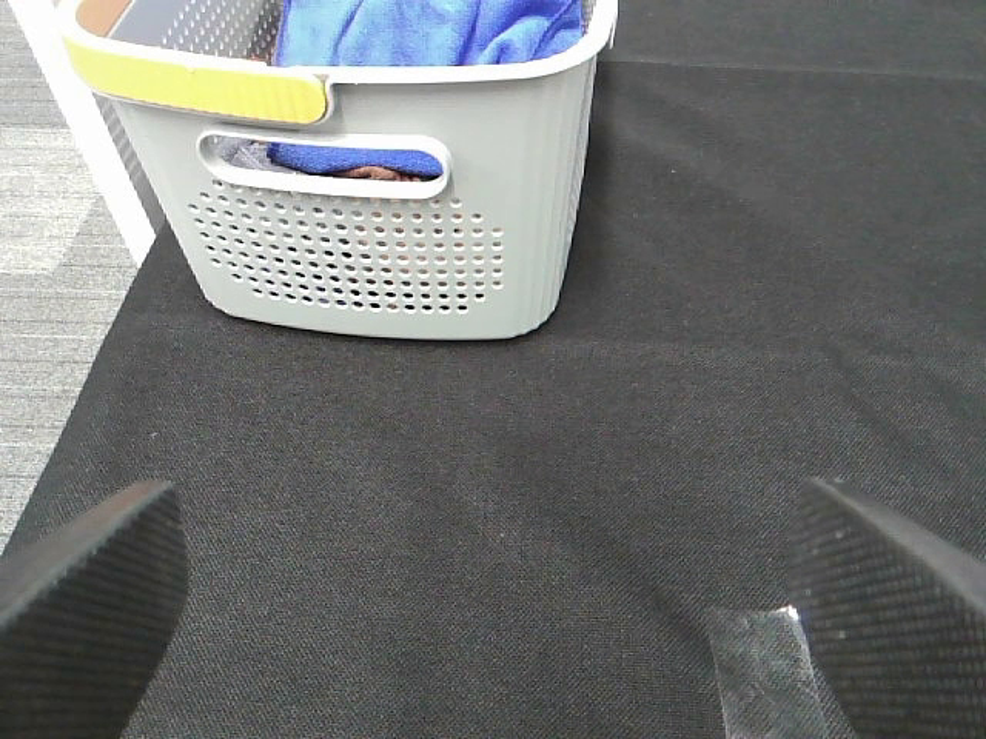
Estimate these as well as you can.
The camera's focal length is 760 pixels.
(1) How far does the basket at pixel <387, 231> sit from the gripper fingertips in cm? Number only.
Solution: 29.0
